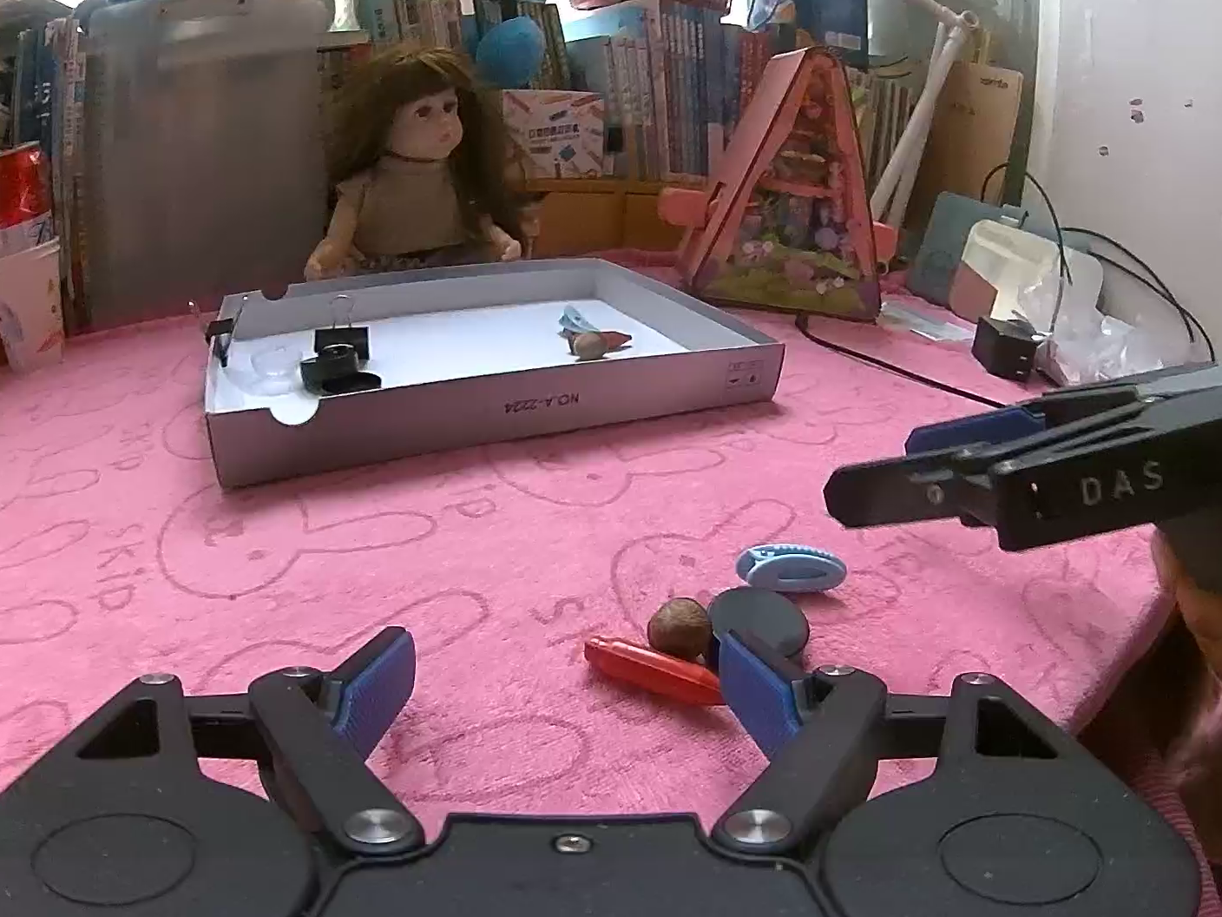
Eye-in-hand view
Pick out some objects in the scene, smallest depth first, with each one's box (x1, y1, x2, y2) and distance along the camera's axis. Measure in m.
red crayon: [584, 637, 724, 706], 0.170 m
brown nut: [647, 597, 713, 662], 0.179 m
black round disc: [708, 586, 810, 659], 0.193 m
light blue hair clip: [735, 544, 847, 593], 0.210 m
black binder clip: [205, 318, 235, 368], 0.329 m
black binder clip: [315, 294, 371, 362], 0.369 m
shallow cardboard box: [205, 260, 784, 487], 0.396 m
brown nut: [572, 332, 608, 360], 0.400 m
black power adapter: [972, 316, 1041, 382], 0.459 m
brown-haired doll: [306, 45, 524, 280], 0.485 m

